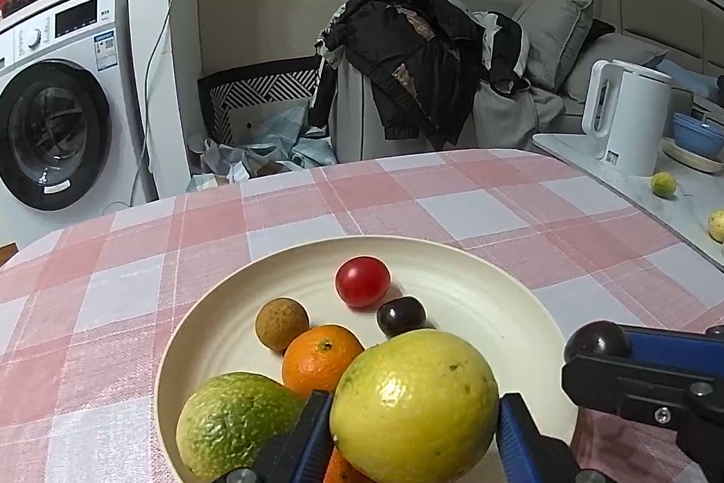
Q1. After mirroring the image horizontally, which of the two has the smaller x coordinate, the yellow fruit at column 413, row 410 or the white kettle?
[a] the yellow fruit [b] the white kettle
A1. b

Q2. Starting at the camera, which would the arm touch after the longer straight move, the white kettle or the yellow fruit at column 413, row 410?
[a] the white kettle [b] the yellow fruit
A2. a

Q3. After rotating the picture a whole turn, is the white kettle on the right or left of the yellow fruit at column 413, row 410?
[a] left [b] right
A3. b

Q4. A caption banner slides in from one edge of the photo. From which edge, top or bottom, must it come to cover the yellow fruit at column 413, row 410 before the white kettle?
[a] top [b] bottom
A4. b

